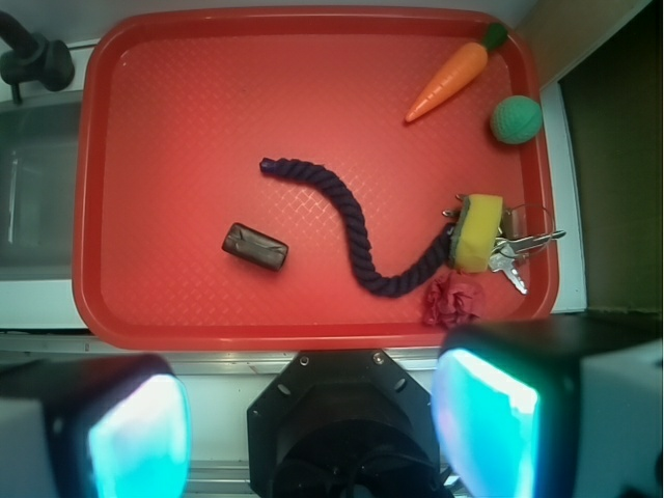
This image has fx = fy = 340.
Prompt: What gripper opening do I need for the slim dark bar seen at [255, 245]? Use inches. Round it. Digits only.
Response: 1

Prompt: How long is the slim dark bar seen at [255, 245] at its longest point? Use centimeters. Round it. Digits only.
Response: 5

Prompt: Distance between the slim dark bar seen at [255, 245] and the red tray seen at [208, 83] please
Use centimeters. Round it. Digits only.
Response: 16

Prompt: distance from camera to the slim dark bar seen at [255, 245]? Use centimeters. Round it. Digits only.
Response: 27

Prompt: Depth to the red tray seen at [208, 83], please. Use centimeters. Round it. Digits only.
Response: 31

